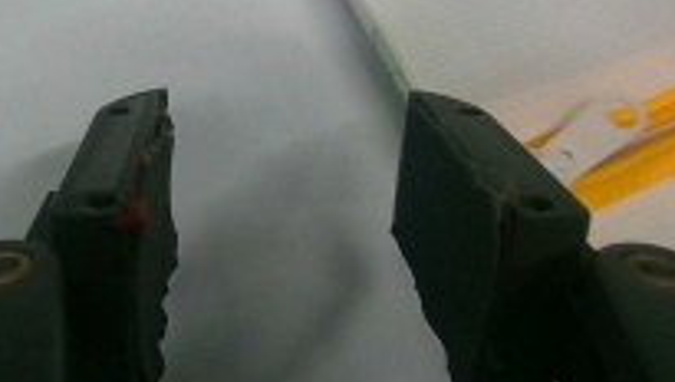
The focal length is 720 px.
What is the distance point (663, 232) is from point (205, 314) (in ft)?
0.23

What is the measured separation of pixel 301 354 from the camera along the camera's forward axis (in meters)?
0.11

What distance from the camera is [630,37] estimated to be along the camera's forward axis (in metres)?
0.14

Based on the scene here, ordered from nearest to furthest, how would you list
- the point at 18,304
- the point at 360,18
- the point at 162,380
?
1. the point at 18,304
2. the point at 162,380
3. the point at 360,18

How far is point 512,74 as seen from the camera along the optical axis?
13.2cm

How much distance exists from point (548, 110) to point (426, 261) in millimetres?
42

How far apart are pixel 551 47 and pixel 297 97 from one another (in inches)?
1.91

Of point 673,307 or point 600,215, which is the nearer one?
point 673,307

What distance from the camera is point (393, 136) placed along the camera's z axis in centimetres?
12.7

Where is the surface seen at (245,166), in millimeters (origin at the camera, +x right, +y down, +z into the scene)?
(-16, -4, 121)

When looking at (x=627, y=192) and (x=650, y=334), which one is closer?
(x=650, y=334)

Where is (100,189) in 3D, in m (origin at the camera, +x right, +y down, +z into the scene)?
(-0.025, 0.000, 0.072)

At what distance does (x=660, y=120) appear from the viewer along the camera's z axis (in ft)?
0.45

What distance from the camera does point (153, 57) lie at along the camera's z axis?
0.12 metres

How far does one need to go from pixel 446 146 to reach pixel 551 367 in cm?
2.6

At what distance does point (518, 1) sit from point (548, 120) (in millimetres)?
33

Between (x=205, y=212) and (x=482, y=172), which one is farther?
(x=205, y=212)

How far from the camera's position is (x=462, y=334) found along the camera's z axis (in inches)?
3.21

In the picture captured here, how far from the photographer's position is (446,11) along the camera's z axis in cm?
13.6

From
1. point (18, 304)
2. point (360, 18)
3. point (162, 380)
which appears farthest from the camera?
point (360, 18)

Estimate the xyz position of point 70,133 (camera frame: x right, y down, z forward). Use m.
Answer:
(-0.046, -0.010, 0.118)

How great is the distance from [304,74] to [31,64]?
4.9cm

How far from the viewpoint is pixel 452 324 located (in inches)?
3.31
